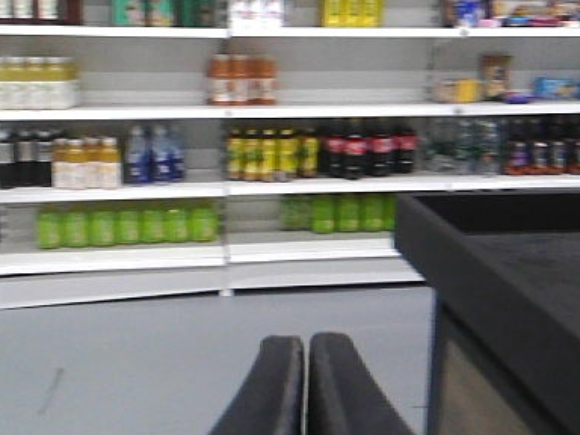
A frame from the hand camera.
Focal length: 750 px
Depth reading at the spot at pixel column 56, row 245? ~2.86 m
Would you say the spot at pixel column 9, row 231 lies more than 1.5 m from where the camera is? Yes
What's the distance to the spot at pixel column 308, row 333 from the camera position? ~2.50 m
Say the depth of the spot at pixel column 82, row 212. ~2.84 m
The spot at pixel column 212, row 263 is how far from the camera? ~2.76 m
